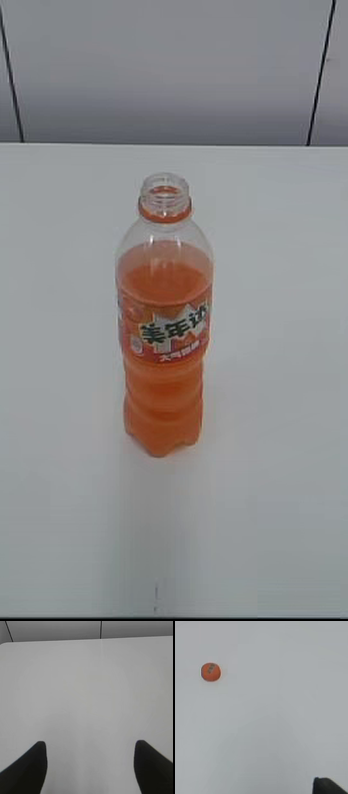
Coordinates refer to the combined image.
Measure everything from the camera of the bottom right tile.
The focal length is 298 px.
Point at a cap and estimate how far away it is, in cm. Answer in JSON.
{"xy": [210, 671], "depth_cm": 44.7}
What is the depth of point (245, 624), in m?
0.52
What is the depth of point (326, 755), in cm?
39.8
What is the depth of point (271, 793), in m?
0.37
